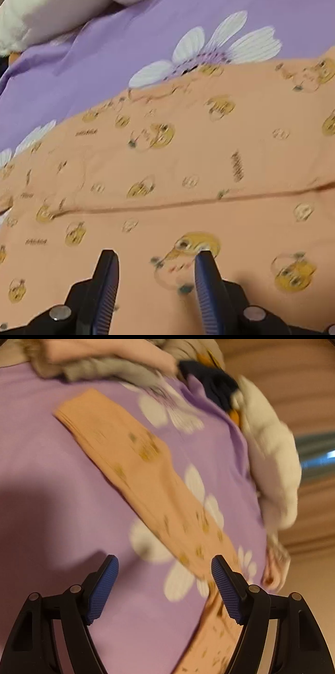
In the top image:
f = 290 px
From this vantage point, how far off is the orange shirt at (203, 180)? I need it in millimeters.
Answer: around 219 millimeters
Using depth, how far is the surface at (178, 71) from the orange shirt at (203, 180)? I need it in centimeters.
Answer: around 21.1 centimeters
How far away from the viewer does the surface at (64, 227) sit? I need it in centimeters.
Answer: around 26.0 centimeters
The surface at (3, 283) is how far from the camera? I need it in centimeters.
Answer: around 24.2 centimeters
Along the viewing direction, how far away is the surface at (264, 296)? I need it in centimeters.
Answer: around 14.5 centimeters
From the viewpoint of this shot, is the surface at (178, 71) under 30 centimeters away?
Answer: no
